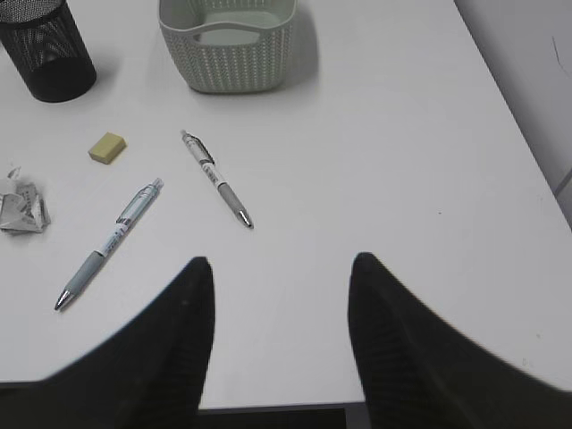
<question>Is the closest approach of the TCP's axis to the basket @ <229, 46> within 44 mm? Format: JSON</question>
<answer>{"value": false}</answer>
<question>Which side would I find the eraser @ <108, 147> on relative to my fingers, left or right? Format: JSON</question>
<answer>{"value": "left"}</answer>
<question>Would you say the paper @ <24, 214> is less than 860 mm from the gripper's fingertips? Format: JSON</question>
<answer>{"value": true}</answer>
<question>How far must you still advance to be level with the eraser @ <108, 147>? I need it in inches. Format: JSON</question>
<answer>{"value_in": 13.3}</answer>
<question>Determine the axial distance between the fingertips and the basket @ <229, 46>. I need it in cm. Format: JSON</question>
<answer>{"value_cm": 37.9}</answer>
